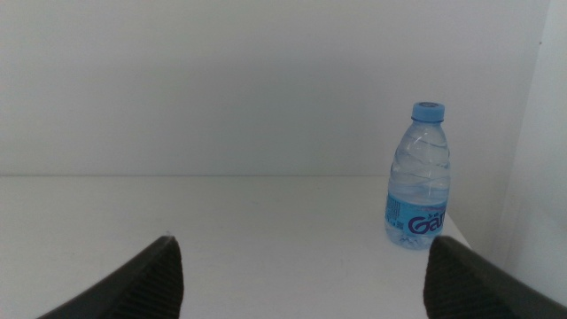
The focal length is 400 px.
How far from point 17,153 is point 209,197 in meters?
0.341

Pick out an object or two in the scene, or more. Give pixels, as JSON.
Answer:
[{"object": "water bottle", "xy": [417, 177]}]

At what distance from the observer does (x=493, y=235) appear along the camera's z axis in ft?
2.280

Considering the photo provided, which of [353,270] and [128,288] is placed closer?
[128,288]

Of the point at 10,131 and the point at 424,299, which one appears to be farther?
the point at 10,131

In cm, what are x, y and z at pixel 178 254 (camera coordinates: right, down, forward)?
(-3.0, 2.7, 11.5)

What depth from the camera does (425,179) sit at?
436mm

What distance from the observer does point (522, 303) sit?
0.079 meters

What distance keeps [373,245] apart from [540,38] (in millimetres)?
384

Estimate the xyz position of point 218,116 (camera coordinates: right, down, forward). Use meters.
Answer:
(-0.102, -0.066, 0.626)

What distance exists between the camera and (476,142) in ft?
2.072

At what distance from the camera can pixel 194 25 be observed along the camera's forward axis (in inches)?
22.53

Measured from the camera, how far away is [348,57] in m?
0.586

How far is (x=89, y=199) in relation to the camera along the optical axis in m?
0.578

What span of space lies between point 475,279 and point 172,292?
2.99 inches

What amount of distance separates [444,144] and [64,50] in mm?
539

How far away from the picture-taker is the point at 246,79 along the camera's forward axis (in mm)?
602

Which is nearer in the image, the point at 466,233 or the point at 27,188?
the point at 27,188
